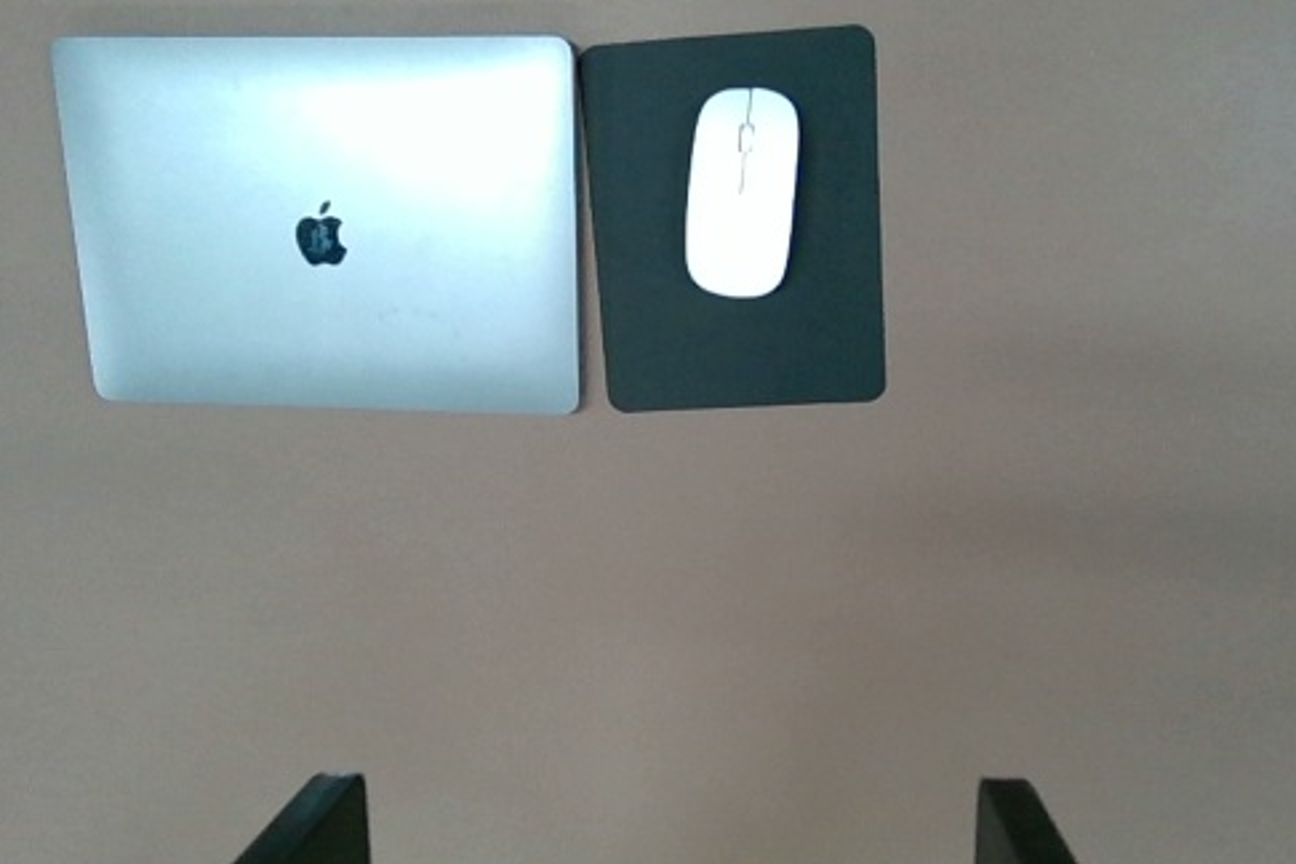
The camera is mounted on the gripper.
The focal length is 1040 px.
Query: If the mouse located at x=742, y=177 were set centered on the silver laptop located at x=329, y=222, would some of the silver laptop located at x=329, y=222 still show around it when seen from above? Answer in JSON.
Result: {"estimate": "yes"}
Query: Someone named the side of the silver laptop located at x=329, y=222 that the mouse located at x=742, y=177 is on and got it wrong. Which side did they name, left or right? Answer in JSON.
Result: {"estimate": "left"}
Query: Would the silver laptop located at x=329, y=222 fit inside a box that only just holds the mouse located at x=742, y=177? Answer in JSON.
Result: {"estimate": "no"}
